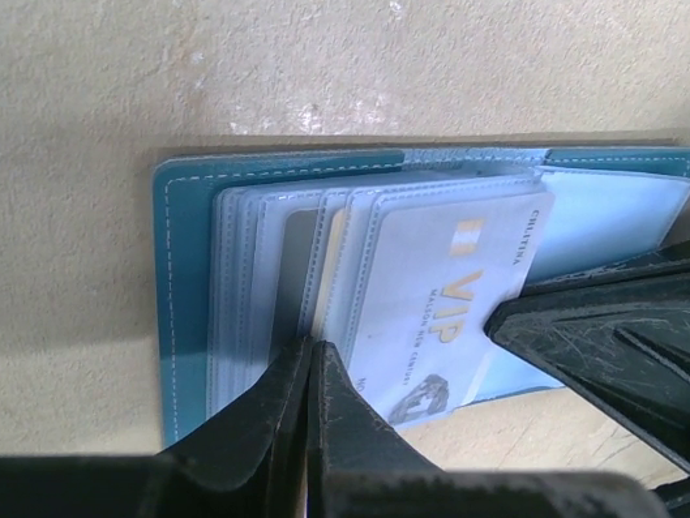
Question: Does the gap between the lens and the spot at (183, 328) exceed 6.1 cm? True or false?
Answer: True.

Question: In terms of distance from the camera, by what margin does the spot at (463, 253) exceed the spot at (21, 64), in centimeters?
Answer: My estimate is 5 cm.

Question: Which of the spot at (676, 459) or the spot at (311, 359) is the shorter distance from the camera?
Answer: The spot at (311, 359), by the look of it.

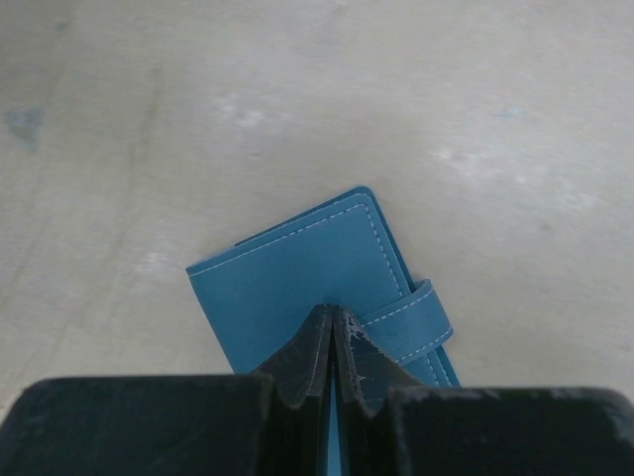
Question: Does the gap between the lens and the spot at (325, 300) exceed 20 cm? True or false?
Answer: False.

